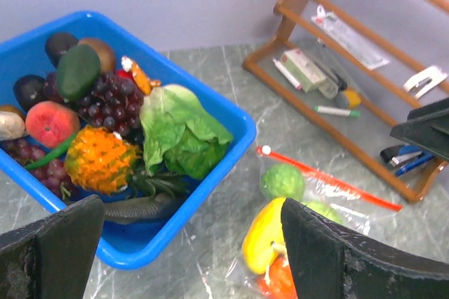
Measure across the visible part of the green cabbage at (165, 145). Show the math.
True size: about 12.3 cm
Endpoints: (145, 166), (203, 108)
Size in the image = sqrt((203 - 145)^2 + (166 - 108)^2) = 82 px
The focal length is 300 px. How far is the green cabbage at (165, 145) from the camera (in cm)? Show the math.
Distance from the camera = focal length * true size / size in the image = 300 * 12.3 / 82 = 45.0 cm
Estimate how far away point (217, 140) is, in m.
0.427
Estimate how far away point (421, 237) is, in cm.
58.7
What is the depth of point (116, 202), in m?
0.454
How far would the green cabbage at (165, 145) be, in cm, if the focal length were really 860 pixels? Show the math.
Distance from the camera = focal length * true size / size in the image = 860 * 12.3 / 82 = 129.0 cm
